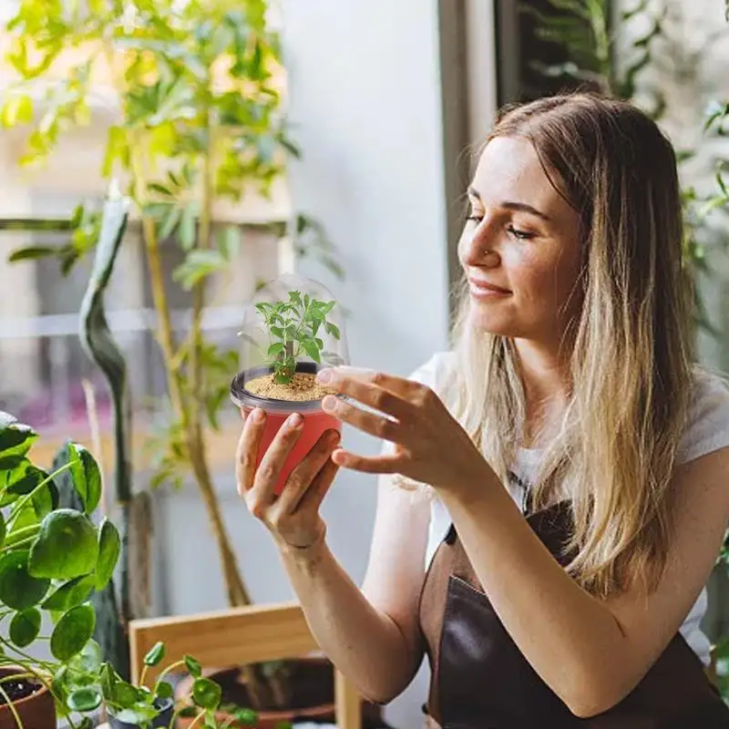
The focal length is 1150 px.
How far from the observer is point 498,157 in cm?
125

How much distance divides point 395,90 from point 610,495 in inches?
34.1

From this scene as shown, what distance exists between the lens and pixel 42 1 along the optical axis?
1667 mm

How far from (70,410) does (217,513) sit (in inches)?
13.8

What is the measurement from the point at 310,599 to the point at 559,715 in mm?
311

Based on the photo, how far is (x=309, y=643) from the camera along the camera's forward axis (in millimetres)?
1517

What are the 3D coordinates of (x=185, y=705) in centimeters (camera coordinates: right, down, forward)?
(-17, 32, 109)

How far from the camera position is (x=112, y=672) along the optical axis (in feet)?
3.12

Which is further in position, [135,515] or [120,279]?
[120,279]

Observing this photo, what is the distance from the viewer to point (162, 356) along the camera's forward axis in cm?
213

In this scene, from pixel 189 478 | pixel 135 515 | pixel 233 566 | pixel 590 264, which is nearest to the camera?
pixel 590 264

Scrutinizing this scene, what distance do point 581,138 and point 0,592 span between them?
75 centimetres

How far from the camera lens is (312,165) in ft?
6.57

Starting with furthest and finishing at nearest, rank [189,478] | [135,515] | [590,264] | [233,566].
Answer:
[189,478] > [233,566] > [135,515] > [590,264]

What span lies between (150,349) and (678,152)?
0.99 metres

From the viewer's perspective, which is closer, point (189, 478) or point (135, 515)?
point (135, 515)

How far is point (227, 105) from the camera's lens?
1809 millimetres

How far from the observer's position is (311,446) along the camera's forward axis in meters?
1.02

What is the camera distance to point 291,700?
6.25ft

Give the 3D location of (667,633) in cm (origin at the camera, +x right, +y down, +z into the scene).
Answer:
(32, 29, 122)

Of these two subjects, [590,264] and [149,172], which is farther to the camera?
[149,172]

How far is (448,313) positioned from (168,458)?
54cm

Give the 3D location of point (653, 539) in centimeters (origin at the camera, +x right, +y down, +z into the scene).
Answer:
(31, 19, 125)
